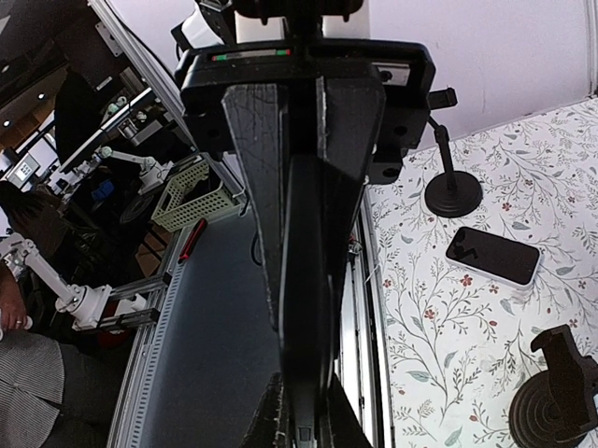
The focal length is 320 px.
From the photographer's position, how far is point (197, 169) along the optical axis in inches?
40.92

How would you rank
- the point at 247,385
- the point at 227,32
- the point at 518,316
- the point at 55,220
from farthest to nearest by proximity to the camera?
the point at 55,220 → the point at 247,385 → the point at 518,316 → the point at 227,32

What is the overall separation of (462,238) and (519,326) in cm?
17.2

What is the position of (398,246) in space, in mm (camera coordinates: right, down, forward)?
(171, 42, 537)

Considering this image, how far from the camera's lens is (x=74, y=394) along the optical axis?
2.254 feet

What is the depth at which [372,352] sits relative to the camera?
16.94 inches

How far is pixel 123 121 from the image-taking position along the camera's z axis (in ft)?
2.53

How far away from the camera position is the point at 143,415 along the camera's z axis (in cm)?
51.9

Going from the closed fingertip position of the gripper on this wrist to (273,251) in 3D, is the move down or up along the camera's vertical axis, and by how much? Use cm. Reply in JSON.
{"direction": "up", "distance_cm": 4.4}

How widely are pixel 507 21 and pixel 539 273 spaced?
21.00 inches

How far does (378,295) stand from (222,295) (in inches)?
13.32

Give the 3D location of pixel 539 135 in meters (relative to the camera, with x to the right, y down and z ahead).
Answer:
(0.511, -0.186, 0.532)

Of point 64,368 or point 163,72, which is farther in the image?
point 64,368

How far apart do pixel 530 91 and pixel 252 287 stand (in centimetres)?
80.5

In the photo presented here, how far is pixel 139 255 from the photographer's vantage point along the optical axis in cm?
273.2

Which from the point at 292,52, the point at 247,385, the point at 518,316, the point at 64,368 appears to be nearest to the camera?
the point at 292,52

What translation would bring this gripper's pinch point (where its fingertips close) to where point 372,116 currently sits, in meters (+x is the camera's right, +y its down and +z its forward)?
(0.021, -0.085, 0.000)

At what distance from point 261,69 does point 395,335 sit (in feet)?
1.39

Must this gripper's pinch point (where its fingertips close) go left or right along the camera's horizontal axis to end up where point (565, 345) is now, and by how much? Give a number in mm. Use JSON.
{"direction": "right", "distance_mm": 170}

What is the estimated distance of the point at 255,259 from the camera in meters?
0.69

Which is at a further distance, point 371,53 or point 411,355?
point 411,355

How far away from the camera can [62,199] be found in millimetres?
2925

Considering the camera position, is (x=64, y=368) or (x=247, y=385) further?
(x=64, y=368)

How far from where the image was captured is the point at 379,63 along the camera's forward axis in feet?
0.36

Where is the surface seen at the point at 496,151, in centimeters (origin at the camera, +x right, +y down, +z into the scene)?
(40.7, -14.7, 56.5)

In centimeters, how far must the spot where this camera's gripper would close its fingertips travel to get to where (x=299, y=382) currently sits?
3.7

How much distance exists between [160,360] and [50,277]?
46.4 centimetres
